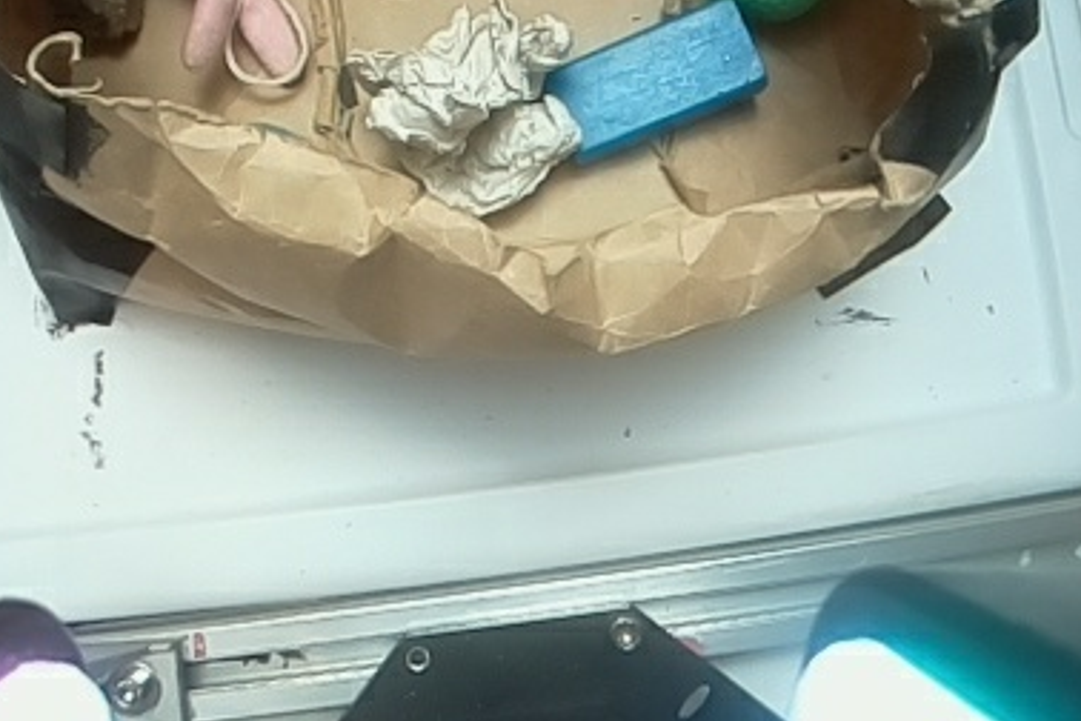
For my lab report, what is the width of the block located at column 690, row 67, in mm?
Edge to edge, the block located at column 690, row 67 spans 29 millimetres.
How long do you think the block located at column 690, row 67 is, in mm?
Based on the photo, the length of the block located at column 690, row 67 is estimated at 56 millimetres.
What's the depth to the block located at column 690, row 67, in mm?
The z-distance from the camera to the block located at column 690, row 67 is 276 millimetres.
